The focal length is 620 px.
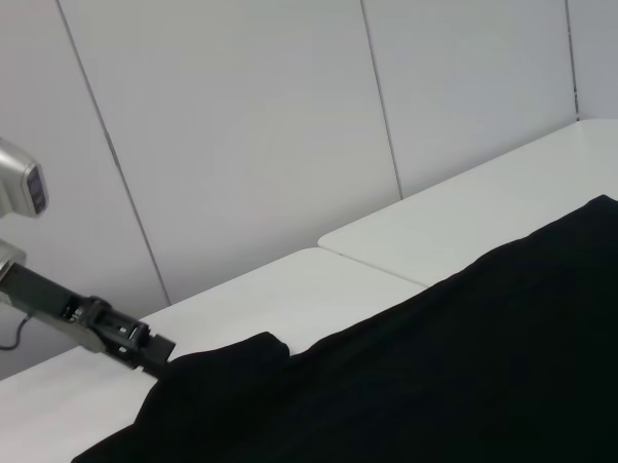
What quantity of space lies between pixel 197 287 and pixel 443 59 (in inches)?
19.99

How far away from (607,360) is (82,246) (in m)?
0.612

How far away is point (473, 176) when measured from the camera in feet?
3.188

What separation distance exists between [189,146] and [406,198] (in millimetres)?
357

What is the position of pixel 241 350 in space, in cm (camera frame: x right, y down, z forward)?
(-6.7, 11.9, 62.5)

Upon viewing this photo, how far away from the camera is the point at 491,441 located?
42.4cm

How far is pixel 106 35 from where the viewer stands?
75.7 centimetres

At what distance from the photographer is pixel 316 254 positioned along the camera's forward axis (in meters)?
0.837

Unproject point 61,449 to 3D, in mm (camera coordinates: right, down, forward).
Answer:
(-216, 190, 552)

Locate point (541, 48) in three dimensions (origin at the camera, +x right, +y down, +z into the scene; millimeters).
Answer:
(384, -302, 1030)

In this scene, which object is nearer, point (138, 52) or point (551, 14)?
point (138, 52)

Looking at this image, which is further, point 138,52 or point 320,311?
point 138,52

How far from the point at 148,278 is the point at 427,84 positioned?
505mm

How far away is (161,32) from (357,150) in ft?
1.057

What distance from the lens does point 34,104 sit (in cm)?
74.3

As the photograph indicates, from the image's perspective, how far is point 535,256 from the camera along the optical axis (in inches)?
25.94

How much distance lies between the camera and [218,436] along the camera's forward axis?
1.639ft

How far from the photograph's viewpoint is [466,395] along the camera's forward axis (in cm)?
47.4

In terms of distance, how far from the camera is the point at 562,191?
81.5 centimetres

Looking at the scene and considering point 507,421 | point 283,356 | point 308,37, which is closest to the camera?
point 507,421

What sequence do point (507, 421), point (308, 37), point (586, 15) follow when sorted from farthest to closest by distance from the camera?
point (586, 15)
point (308, 37)
point (507, 421)

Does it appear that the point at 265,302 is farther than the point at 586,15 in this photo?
No
